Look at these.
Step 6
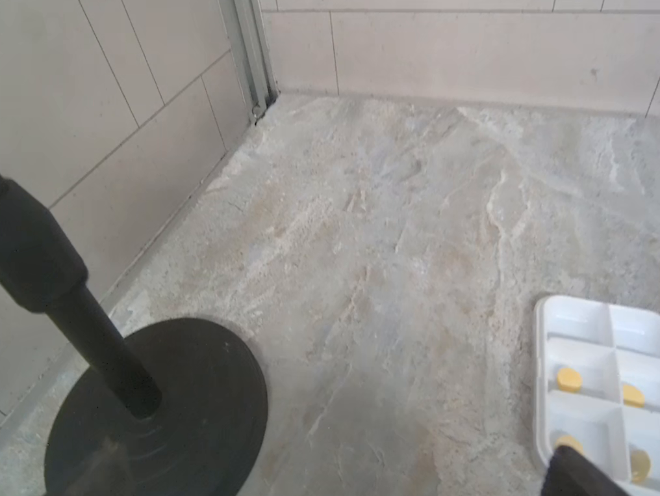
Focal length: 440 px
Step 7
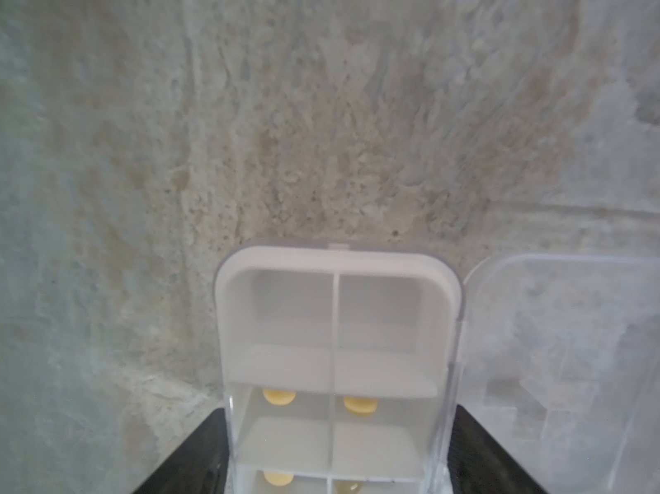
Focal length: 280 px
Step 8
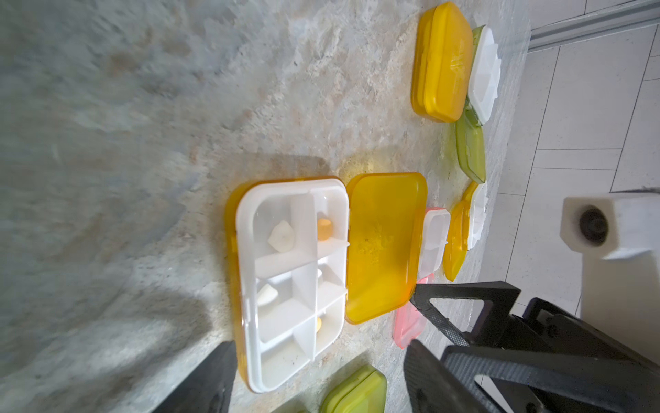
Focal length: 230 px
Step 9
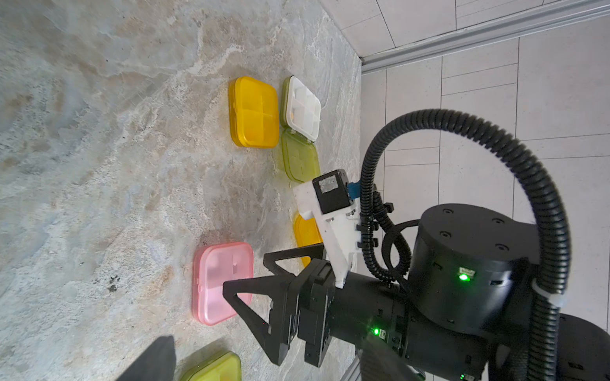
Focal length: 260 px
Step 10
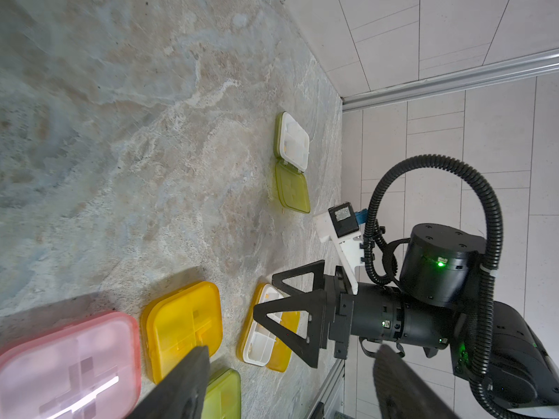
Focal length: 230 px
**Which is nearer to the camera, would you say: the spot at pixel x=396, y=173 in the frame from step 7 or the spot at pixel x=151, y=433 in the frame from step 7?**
Closer: the spot at pixel x=396, y=173 in the frame from step 7

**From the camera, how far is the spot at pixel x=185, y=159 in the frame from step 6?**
It's roughly 422 millimeters from the lens.

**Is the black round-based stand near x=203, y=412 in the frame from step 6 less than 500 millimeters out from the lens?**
yes

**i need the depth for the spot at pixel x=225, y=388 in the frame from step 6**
Maybe 231 millimeters.

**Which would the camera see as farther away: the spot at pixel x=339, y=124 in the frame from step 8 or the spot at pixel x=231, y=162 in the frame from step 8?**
I think the spot at pixel x=339, y=124 in the frame from step 8.

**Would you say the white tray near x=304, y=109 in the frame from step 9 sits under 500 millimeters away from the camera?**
yes

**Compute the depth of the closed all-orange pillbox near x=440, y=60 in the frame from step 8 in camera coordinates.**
172 millimeters or so.

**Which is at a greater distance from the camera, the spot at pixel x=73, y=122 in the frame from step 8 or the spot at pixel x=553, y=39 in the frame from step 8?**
The spot at pixel x=553, y=39 in the frame from step 8, it's more distant.

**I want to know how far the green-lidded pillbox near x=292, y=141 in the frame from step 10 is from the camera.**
Its depth is about 377 millimeters.

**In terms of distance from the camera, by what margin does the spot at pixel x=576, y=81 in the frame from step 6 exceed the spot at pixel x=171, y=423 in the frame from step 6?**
Estimated 167 millimeters.

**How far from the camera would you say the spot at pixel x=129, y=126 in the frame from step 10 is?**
The camera is 182 millimeters from the spot at pixel x=129, y=126 in the frame from step 10.

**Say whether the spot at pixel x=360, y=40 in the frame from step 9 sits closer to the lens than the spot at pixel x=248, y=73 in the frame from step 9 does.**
no

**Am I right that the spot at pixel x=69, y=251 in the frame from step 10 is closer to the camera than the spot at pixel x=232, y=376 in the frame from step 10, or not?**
yes

